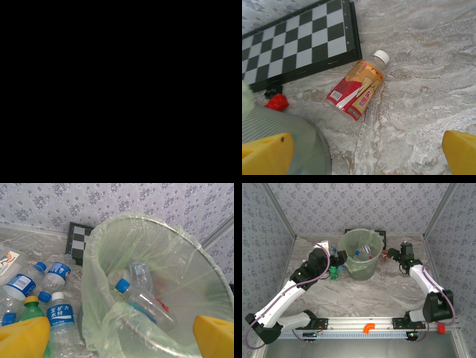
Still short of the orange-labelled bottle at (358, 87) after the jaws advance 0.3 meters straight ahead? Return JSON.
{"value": false}

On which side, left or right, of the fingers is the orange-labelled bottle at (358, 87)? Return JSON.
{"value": "left"}

